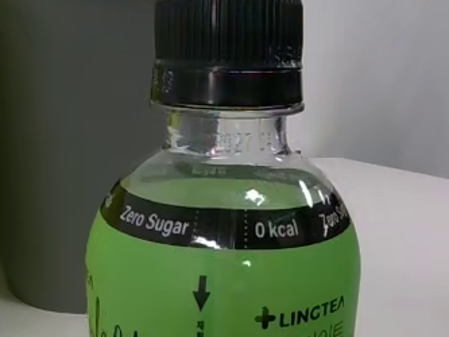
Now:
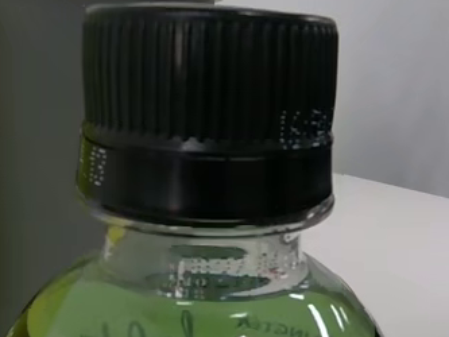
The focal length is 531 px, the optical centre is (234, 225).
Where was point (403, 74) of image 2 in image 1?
[400, 62]
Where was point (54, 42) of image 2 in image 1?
[84, 34]
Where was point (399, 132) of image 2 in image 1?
[398, 119]
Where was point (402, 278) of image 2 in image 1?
[398, 246]
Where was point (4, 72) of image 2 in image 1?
[42, 61]
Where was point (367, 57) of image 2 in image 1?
[364, 46]
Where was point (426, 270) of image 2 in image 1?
[421, 239]
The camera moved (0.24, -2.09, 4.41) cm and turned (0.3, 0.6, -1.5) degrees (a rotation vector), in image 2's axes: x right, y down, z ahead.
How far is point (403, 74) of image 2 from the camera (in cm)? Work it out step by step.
In image 1: (400, 62)
Lens distortion: small
Without the rotation = (400, 62) rotated by (-0.3, -0.6, 1.5) degrees = (398, 70)
Parallax in x = 398 − 403 = -5 px, too small to triangulate
Depth by eye ≈ 105.5 cm
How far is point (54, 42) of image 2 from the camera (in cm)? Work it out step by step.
In image 1: (84, 34)
Lens distortion: small
Without the rotation = (84, 34) rotated by (-0.3, -0.6, 1.5) degrees = (83, 33)
Parallax in x = 83 − 54 = 29 px
Pixels from centre = 83 − 234 = -151 px
Depth = (focal length × move right − pixels from centre × move ahead) / parallax = (531 × 0.24 − (-151) × 4.41) / 29 = (127.44 − (-665.91)) / 29 = 793.35 / 29 = 27.4 cm
